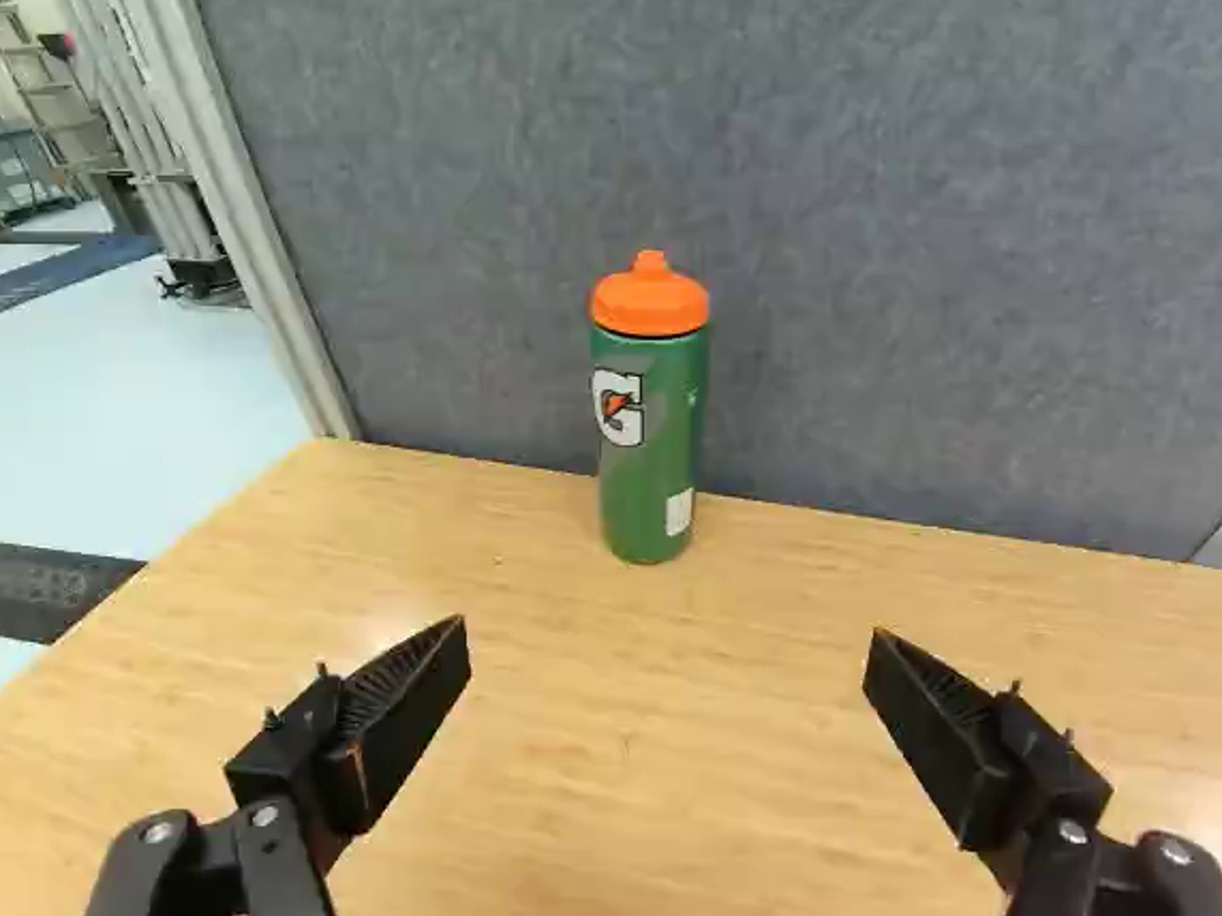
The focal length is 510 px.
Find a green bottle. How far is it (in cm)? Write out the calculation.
Position in the image: (649, 441)
Edges: (649, 249), (649, 563)
Size in the image = 563 - 249 = 314 px
Real size ≈ 21.7 cm
Distance = focal length * real size / size in the image = 510 * 21.7 / 314 = 35.2 cm
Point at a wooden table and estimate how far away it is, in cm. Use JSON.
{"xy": [604, 780], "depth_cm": 28.4}
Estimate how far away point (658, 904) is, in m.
0.242
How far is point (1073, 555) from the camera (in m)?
0.431
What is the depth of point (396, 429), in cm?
52.9
